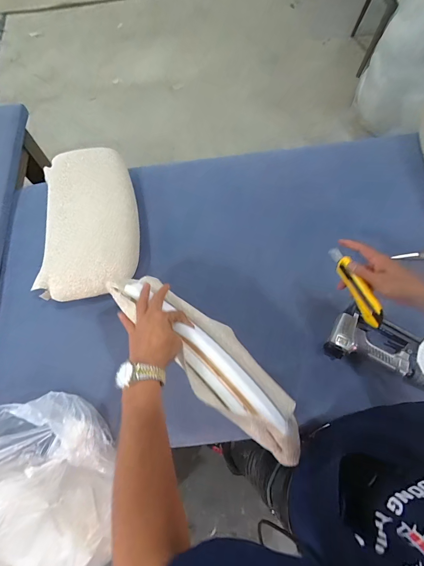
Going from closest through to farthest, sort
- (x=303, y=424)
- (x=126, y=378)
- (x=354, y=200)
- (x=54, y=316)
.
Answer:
(x=126, y=378) < (x=303, y=424) < (x=54, y=316) < (x=354, y=200)

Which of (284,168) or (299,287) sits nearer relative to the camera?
(299,287)

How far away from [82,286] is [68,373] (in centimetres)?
20.4

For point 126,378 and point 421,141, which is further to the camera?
point 421,141

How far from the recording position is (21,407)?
59.1 centimetres

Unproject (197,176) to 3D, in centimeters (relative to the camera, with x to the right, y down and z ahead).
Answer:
(-4.2, -31.6, 84.0)

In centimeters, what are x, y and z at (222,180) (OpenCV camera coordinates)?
(3.0, -29.6, 81.9)

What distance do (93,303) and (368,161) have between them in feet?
2.743

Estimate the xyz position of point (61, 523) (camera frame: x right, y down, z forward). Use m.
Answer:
(-0.417, 0.665, 0.782)

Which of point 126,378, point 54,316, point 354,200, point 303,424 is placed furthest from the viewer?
point 354,200

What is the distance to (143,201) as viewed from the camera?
803mm

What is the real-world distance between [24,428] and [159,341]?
1.493ft

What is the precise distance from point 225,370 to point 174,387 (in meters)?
0.226

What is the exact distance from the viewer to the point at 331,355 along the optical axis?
646 millimetres

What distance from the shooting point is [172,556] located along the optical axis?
0.246 meters

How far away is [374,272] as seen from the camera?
49.9 centimetres

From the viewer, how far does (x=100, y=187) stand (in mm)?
767

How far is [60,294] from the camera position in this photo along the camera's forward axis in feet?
2.129

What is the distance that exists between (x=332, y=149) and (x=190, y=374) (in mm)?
760

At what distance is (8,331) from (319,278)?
2.642 feet

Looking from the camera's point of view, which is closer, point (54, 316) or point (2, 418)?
point (2, 418)

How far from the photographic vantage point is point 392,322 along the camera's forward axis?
25.09 inches

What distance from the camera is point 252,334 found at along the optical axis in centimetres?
67.0
